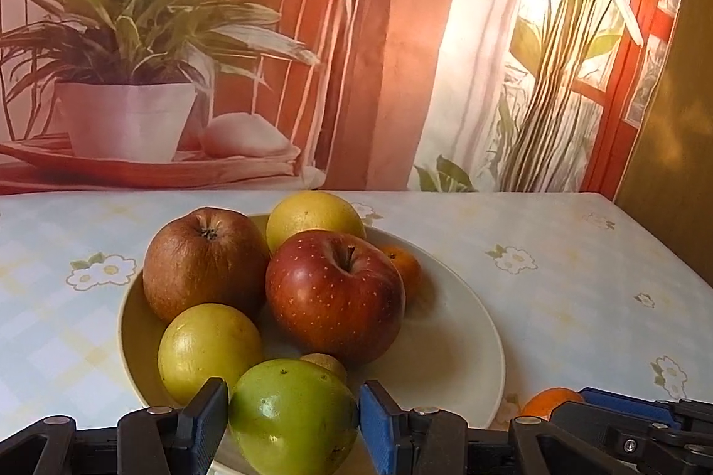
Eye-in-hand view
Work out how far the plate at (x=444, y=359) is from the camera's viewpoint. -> About 9.5 inches.
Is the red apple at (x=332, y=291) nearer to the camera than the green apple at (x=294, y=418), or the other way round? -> The green apple.
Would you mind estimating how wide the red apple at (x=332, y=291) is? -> About 2.5 inches.
